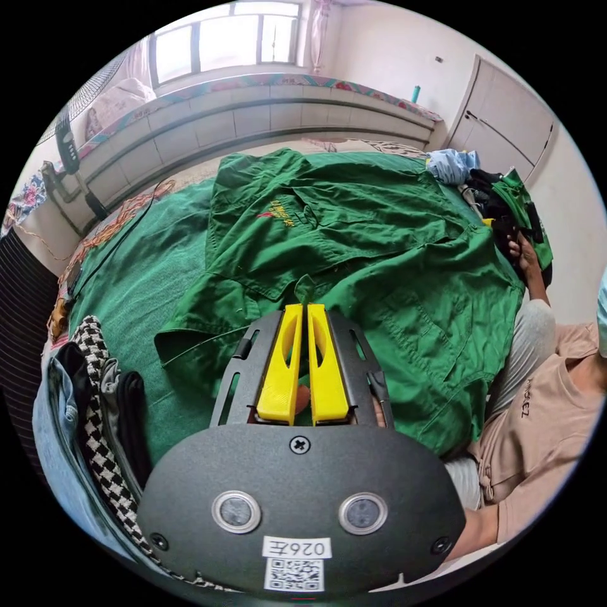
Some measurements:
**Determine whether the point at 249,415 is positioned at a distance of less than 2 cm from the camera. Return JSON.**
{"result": false}

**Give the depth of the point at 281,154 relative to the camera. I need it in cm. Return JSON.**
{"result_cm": 45.2}

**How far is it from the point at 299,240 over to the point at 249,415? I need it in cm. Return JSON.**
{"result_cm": 29.9}

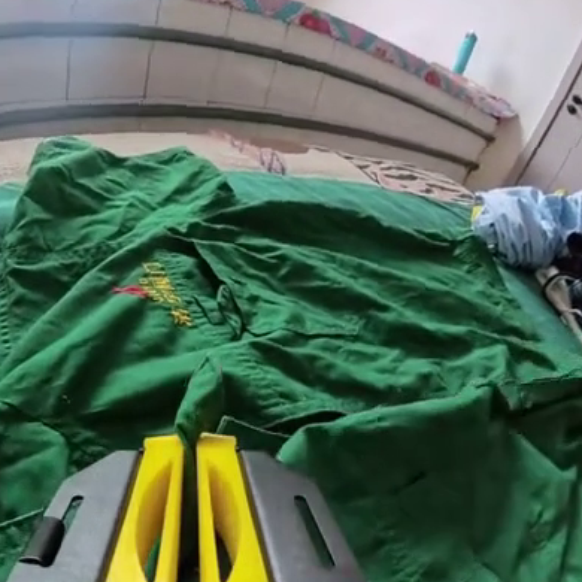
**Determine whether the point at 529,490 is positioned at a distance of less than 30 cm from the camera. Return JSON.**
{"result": false}

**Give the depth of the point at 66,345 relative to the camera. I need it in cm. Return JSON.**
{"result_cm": 29.5}

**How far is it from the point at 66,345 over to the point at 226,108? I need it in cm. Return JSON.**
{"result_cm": 150.9}

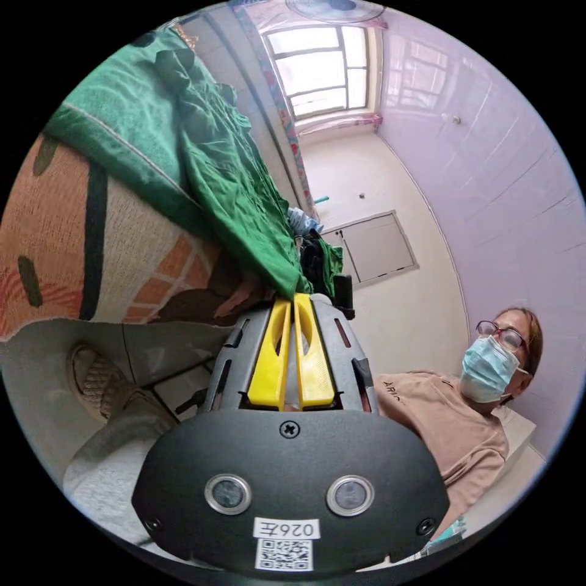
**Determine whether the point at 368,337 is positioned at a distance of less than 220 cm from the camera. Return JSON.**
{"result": false}

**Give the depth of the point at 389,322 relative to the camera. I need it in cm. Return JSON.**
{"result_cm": 299.9}

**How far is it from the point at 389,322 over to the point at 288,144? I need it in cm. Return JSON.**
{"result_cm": 327.1}

